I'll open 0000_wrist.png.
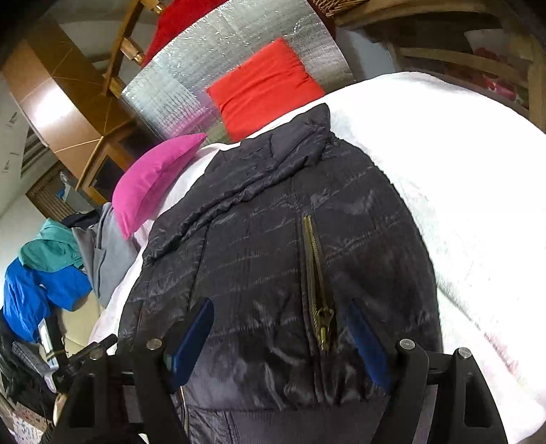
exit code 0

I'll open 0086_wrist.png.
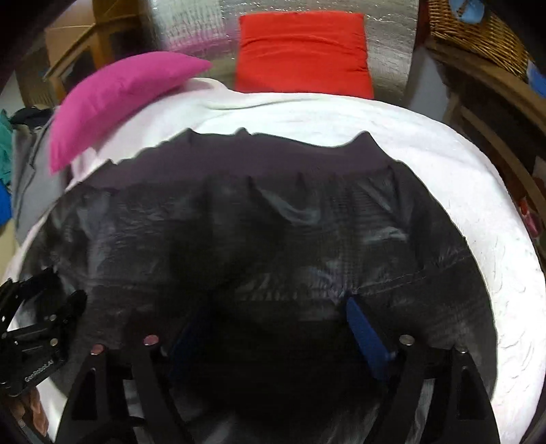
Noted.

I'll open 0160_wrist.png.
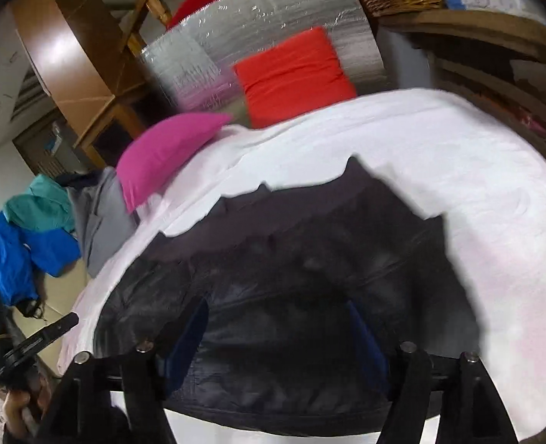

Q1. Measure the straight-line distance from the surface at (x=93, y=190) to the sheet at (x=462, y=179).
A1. 1211 mm.

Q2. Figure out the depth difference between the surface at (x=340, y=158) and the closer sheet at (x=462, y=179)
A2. 163 mm.

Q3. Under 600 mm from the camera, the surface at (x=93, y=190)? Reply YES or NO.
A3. NO.

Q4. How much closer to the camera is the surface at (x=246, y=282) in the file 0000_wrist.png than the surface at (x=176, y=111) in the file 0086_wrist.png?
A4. 119 mm.

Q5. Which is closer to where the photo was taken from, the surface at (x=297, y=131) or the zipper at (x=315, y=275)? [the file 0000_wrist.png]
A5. The zipper at (x=315, y=275).

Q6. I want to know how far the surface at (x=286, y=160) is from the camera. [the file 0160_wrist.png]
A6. 518 mm.

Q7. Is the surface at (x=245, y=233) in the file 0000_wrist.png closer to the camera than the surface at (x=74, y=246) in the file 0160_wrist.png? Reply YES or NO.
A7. YES.

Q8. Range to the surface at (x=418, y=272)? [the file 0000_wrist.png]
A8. 115 mm.

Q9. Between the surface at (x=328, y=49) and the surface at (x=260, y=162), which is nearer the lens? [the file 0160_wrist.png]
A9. The surface at (x=260, y=162).

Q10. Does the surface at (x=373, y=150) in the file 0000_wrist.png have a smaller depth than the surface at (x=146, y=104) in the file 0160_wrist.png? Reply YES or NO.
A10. YES.

